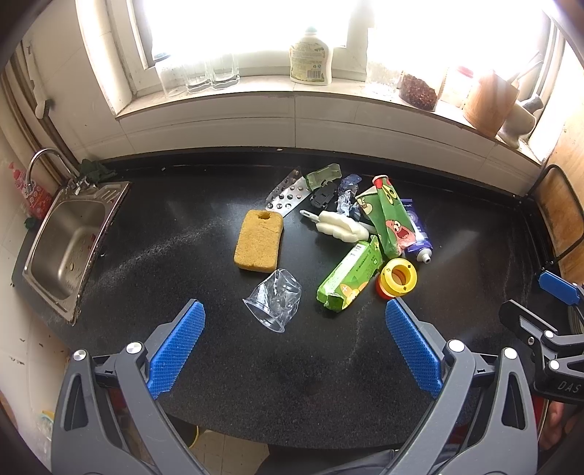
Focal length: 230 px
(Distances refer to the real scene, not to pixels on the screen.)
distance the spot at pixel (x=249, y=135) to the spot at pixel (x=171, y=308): 368 mm
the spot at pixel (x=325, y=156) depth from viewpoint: 437 mm
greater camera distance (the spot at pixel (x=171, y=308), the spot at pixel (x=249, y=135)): The spot at pixel (x=249, y=135)
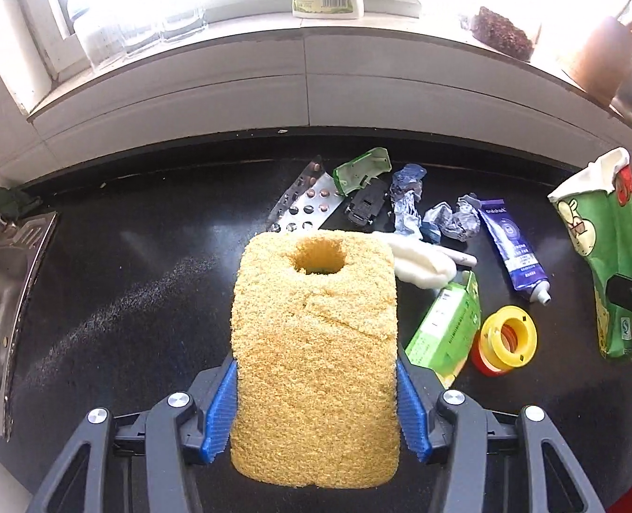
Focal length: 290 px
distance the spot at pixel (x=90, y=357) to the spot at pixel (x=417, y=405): 333 mm
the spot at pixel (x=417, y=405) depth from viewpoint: 74 mm
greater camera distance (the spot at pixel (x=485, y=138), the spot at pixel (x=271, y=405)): The spot at pixel (x=485, y=138)
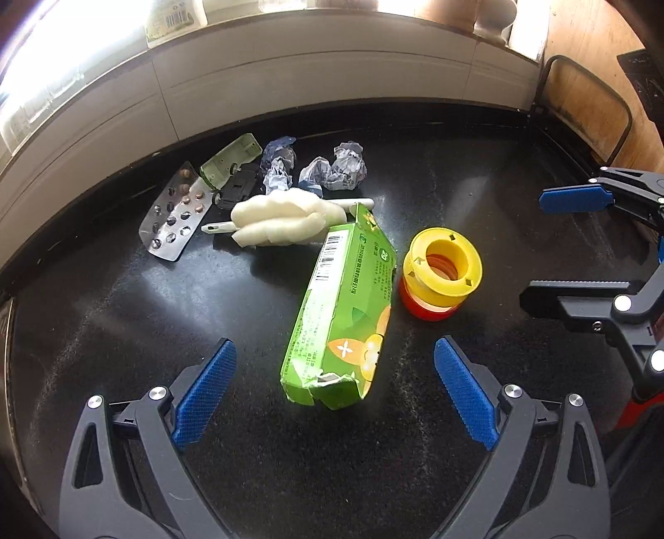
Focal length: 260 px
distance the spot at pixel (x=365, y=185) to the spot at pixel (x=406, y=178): 51 mm
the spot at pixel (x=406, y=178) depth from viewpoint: 261 mm
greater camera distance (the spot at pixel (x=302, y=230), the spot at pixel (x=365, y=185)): The spot at pixel (x=365, y=185)
